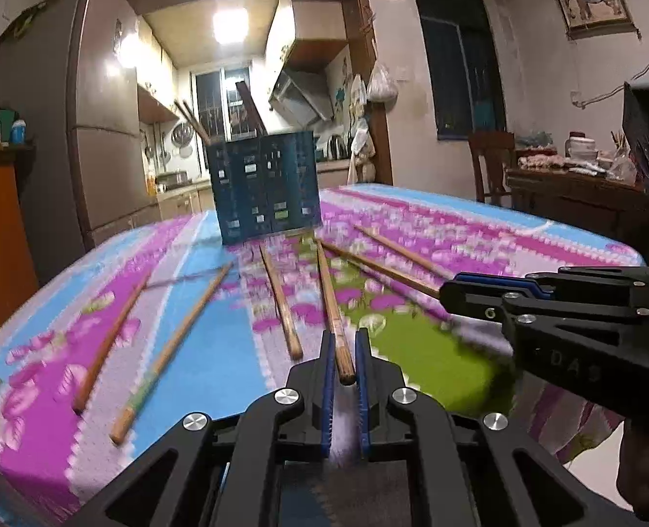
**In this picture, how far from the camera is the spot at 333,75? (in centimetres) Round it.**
207

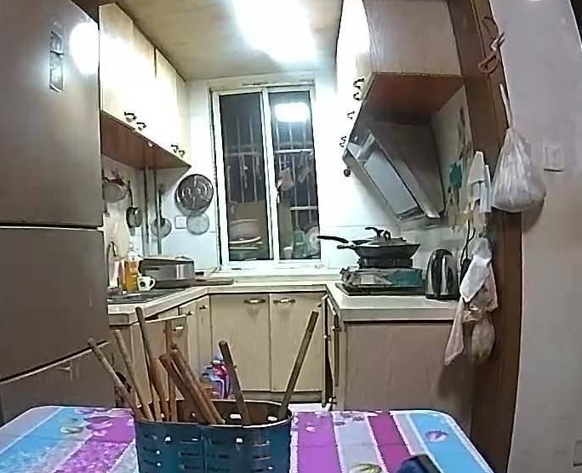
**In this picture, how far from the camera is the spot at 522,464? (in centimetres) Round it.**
156

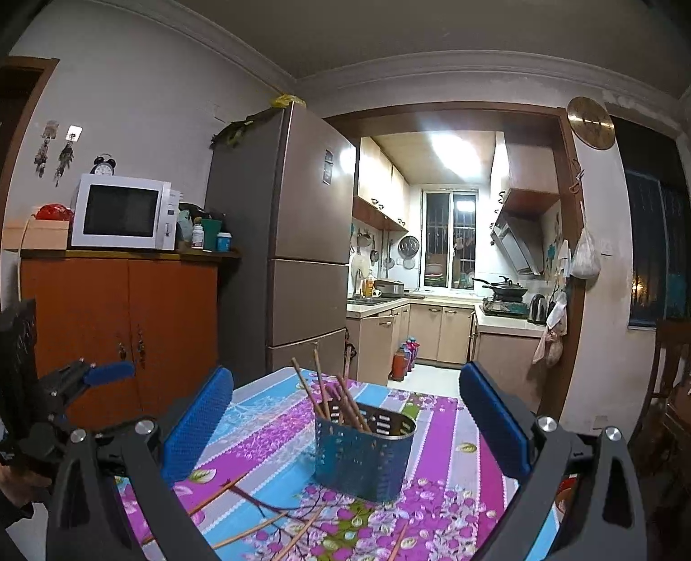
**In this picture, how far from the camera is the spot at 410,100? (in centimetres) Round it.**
145

